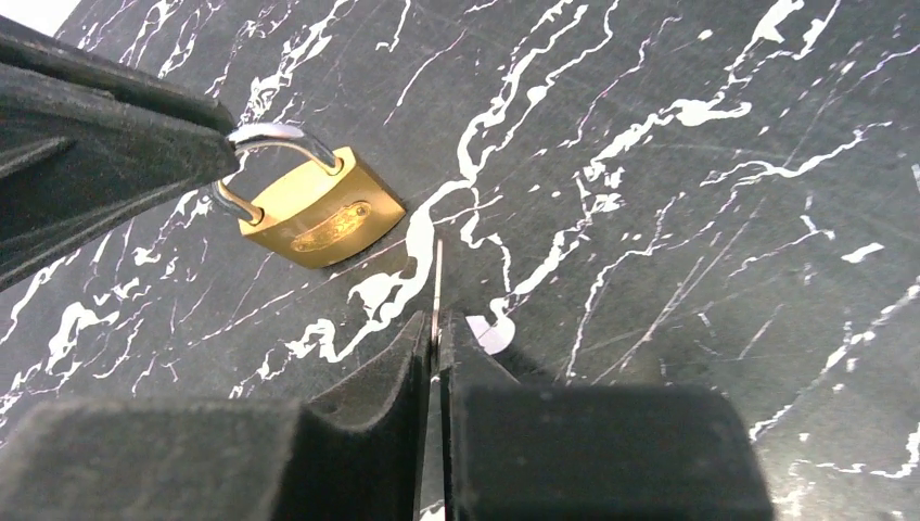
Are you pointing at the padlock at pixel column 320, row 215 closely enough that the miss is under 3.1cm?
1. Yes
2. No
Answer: 2
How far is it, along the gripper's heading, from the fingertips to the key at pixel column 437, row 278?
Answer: 3cm
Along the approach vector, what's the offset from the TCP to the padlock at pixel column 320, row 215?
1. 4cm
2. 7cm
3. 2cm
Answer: 1
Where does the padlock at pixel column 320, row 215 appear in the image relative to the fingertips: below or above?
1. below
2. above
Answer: 2
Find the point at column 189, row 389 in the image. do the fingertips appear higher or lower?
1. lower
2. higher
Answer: 2
